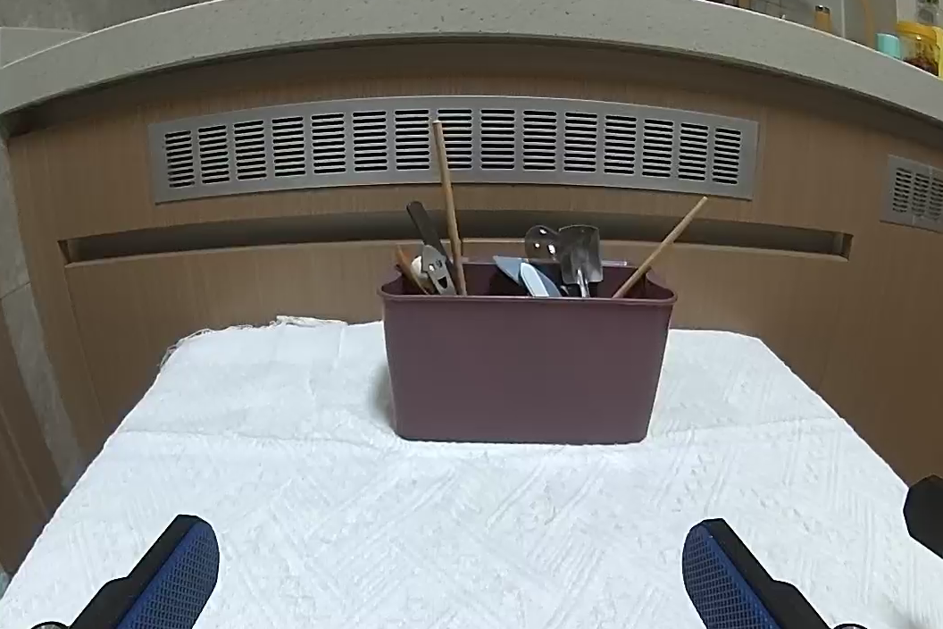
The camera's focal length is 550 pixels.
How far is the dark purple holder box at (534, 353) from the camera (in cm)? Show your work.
Physical size ≈ 17.8 cm
Opposite edges: (386, 350), (662, 357)
Apparent size = √((662 − 386)² + (357 − 350)²) = 276 px
Depth = focal length × physical size / apparent size = 550 × 17.8 / 276 = 35.5 cm
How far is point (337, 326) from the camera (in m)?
0.527
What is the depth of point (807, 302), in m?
0.520
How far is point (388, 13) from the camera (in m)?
0.389
